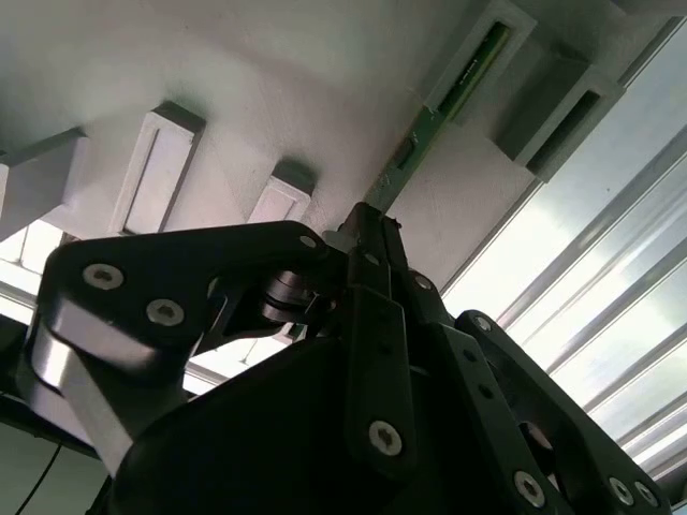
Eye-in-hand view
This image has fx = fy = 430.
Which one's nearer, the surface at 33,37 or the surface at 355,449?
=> The surface at 355,449.
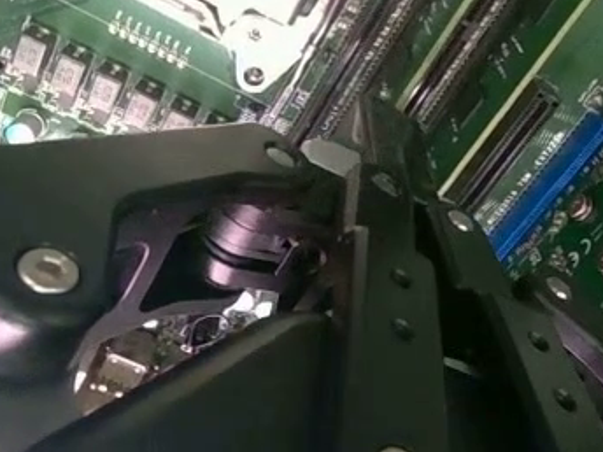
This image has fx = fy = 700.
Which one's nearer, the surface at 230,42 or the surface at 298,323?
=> The surface at 298,323.
